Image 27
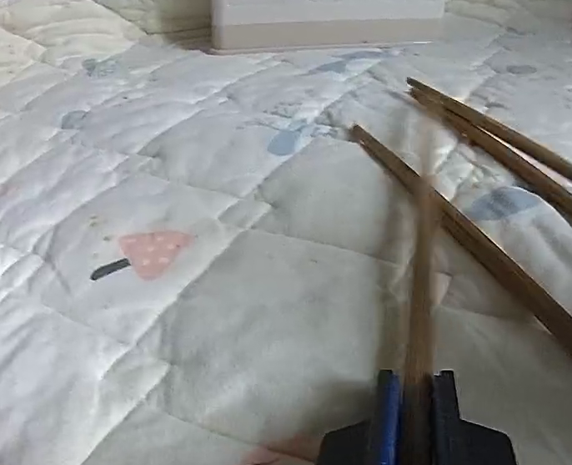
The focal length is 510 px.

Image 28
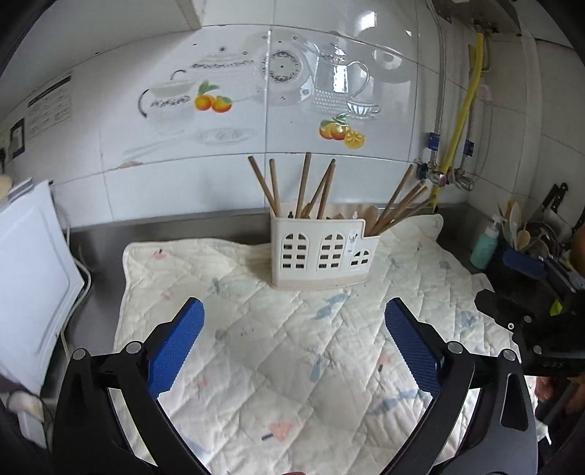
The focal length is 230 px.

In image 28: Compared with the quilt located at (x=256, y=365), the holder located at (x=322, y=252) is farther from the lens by 0.11 metres.
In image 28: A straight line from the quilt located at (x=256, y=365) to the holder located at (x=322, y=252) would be 0.21 metres long.
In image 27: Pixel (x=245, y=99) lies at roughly 0.29 metres from the camera.
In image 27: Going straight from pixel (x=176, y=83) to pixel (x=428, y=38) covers 0.21 metres.
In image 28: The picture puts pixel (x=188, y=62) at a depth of 0.26 metres.
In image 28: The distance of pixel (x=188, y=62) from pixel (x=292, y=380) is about 0.51 metres.
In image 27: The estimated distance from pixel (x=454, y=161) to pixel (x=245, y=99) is 0.13 metres.
